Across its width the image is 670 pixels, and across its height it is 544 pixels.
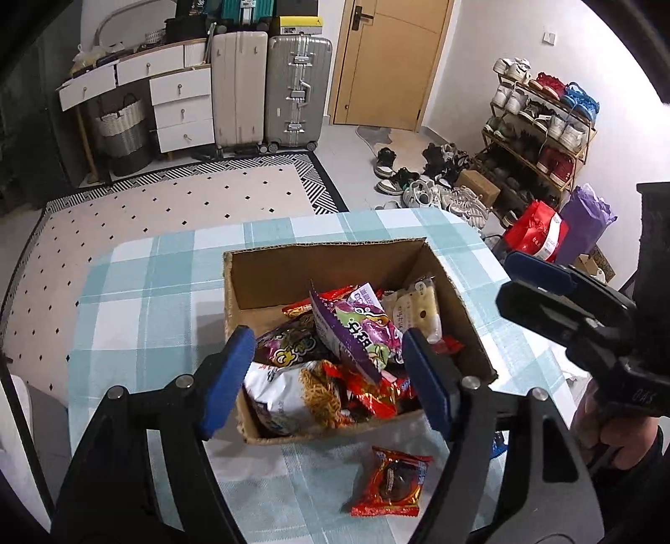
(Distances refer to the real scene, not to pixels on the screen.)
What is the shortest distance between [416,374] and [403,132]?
93.31 inches

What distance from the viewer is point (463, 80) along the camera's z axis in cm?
149.6

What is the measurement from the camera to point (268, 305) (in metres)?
0.28

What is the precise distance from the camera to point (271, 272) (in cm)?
23.5

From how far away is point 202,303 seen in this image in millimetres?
285

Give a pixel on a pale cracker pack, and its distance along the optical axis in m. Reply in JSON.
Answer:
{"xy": [419, 307], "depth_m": 0.226}

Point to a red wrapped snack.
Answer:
(394,481)

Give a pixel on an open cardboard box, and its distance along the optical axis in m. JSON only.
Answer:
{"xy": [326, 259], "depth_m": 0.239}

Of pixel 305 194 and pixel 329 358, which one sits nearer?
pixel 329 358

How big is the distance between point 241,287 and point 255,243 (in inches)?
5.17

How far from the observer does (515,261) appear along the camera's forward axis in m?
0.15

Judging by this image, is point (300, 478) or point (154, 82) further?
point (154, 82)

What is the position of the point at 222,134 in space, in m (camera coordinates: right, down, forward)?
(-0.598, -0.732, 1.254)

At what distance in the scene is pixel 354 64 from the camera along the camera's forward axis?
1.51 meters

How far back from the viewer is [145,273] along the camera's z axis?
0.30 m

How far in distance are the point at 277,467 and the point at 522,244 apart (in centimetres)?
97.3

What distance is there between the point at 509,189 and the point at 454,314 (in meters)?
1.47

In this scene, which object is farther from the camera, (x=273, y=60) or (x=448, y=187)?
(x=448, y=187)

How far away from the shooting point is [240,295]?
9.89 inches

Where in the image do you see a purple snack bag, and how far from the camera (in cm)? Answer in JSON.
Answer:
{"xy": [360, 330], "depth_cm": 16.9}

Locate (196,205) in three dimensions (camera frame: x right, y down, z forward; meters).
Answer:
(-0.596, -0.261, 1.041)
